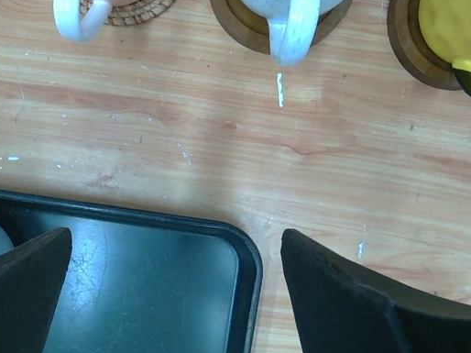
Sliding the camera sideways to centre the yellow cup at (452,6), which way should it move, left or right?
right
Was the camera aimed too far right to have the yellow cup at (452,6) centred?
no
